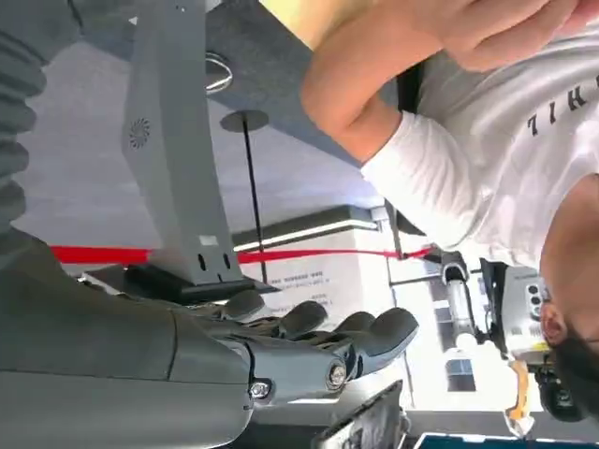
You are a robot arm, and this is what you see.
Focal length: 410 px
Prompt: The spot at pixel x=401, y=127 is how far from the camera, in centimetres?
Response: 57.8 cm

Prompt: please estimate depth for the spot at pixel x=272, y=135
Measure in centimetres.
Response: 270.2 cm

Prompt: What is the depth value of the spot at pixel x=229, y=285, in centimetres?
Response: 113.8 cm

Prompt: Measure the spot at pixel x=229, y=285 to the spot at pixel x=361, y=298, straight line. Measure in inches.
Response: 165.5 in

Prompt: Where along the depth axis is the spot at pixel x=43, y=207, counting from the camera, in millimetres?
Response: 3381 mm

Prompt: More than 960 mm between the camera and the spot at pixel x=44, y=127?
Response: yes

